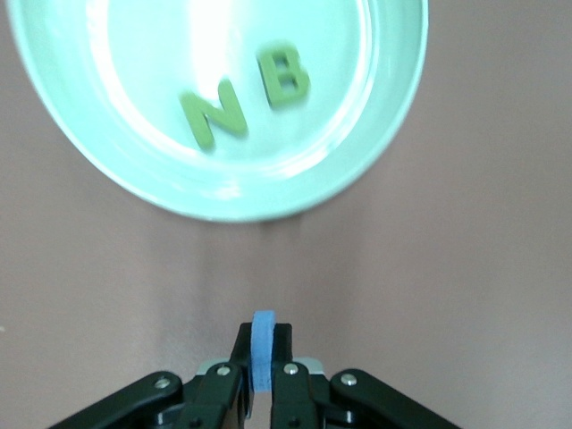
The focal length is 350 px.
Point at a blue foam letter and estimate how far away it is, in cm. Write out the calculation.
Pixel: (264, 343)
Edges: (259, 393), (263, 310)
Size in pixels = sqrt((263 - 259)**2 + (393 - 310)**2) = 83 px
Actual size ~ 3.4 cm
Depth = focal length * actual size / size in pixels = 350 * 3.4 / 83 = 14.3 cm
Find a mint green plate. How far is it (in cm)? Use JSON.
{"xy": [135, 54], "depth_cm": 18.4}
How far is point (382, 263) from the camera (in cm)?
22.7
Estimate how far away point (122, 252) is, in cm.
20.4
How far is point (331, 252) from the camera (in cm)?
22.1
